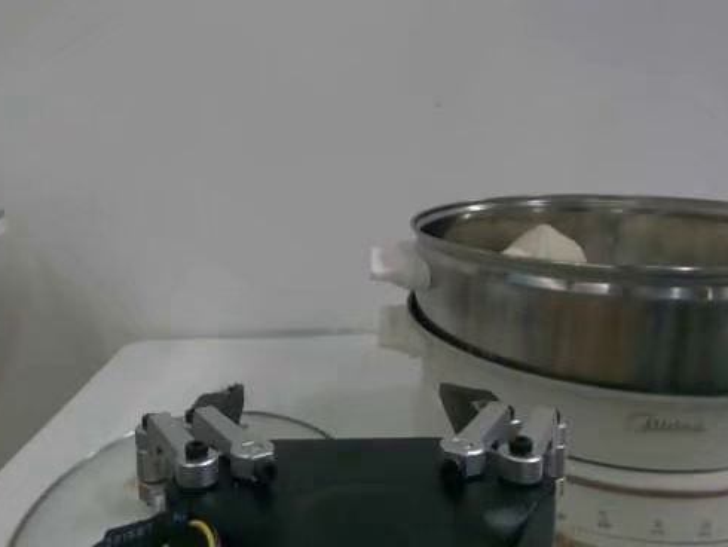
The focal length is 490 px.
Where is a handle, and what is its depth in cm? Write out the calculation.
Location: (397, 265)
Edges: (370, 266), (427, 266)
Apparent size = 427 - 370 = 57 px
Physical size ~ 4.5 cm
Depth = focal length * physical size / apparent size = 490 * 4.5 / 57 = 38.7 cm
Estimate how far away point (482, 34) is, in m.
0.622
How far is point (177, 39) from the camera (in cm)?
63.3
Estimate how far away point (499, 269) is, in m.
0.306
